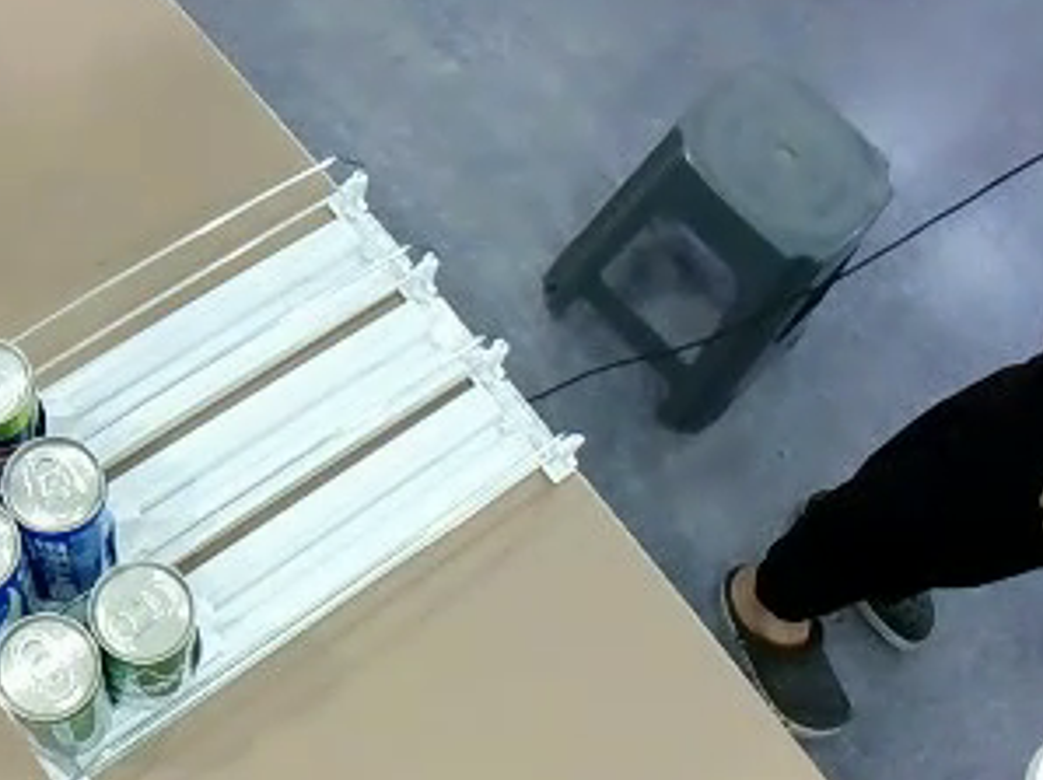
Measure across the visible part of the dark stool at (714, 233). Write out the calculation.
Physical span ≈ 28.4 cm
Edge pixels: (641, 169), (803, 313)
Span in the image = sqrt((803 - 641)^2 + (313 - 169)^2) = 217 px
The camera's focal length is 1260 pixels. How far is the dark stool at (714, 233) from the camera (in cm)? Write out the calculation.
Depth = focal length * physical span / span in the image = 1260 * 28.4 / 217 = 164.9 cm
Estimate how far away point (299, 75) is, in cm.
196.2
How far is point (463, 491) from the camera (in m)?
0.79
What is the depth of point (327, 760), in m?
0.72
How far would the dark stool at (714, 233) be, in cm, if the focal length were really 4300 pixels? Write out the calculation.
Depth = focal length * physical span / span in the image = 4300 * 28.4 / 217 = 562.8 cm
